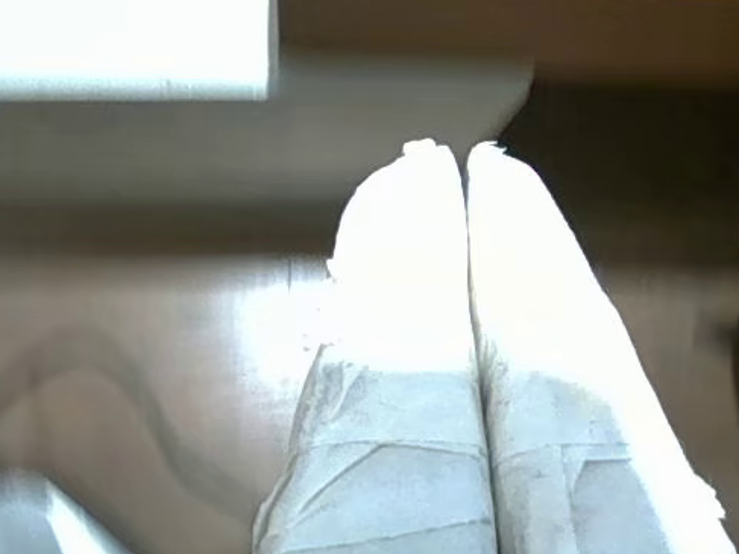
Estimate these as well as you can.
Question: Estimate the camera's range to pixel [22, 73]. Report lengths in cm.
Answer: About 58.2 centimetres.

Question: Check which of pixel [34, 293] and pixel [322, 128] is farther from the camera.
Answer: Pixel [34, 293].

Question: which is deeper pixel [258, 410] or pixel [484, 26]
Answer: Pixel [258, 410].

Question: distance from pixel [484, 26] to pixel [322, 128]? Report lengths in cm.
Answer: About 19.1 centimetres.

